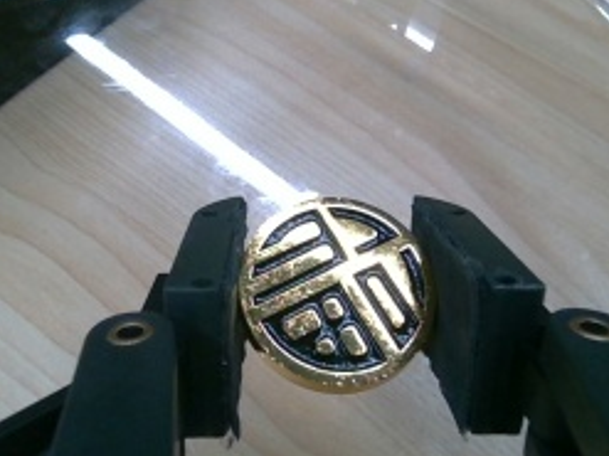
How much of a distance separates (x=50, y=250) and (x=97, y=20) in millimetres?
101

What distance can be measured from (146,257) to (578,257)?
0.494ft

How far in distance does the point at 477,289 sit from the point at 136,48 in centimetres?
19.1

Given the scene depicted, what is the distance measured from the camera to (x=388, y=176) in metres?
0.201

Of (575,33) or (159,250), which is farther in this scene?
(575,33)

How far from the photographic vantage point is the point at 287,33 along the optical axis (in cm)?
22.6

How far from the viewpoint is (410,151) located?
0.206m

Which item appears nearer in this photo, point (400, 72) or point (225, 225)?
point (225, 225)

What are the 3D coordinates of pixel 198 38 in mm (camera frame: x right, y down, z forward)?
(-45, -81, 223)

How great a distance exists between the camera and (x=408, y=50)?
0.227m

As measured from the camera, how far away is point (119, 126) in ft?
0.663

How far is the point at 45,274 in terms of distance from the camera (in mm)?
177

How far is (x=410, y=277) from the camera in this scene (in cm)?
9.0

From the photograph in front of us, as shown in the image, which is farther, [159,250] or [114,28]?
[114,28]

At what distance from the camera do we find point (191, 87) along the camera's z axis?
0.212m

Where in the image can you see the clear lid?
(452, 55)

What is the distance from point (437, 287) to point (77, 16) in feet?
0.614

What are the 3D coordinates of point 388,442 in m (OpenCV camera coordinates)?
(0.025, 0.064, 0.164)
